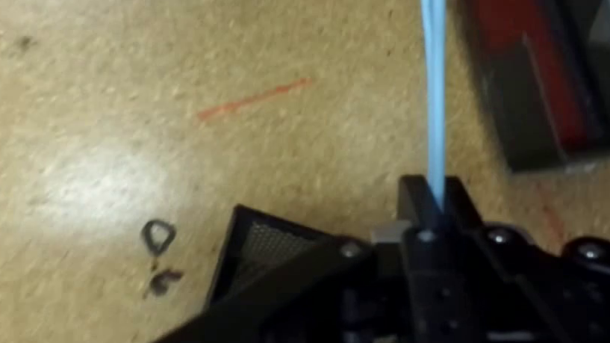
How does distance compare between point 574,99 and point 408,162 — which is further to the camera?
point 408,162

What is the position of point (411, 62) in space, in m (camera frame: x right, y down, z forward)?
(0.047, -0.048, 0.237)

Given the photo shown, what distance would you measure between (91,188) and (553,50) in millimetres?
175

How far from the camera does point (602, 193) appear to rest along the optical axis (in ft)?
0.799

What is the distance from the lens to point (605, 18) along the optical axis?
14.9cm

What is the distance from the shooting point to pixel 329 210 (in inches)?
8.94

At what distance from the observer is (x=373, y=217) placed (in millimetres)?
229

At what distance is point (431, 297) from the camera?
97mm

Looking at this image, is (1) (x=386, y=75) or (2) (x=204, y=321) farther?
(1) (x=386, y=75)

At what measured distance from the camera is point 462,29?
0.792ft

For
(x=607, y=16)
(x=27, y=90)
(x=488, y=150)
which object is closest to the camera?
(x=607, y=16)

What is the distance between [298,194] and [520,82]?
9.7cm

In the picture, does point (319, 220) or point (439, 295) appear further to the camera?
point (319, 220)

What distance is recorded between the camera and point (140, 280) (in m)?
0.217

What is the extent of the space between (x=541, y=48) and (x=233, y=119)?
0.394 feet

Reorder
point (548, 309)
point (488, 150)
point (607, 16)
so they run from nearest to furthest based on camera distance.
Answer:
point (548, 309)
point (607, 16)
point (488, 150)

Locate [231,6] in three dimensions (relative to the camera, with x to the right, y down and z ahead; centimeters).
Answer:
(-3.1, -7.0, 22.9)

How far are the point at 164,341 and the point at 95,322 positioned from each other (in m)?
0.134

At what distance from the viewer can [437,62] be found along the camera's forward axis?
6.34 inches

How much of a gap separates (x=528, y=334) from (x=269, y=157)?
14.5 cm

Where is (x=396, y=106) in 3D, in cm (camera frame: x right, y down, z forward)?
(4.0, -2.8, 23.4)

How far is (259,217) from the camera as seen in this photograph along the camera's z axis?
22.2 centimetres

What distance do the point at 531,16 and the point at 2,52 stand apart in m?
0.197
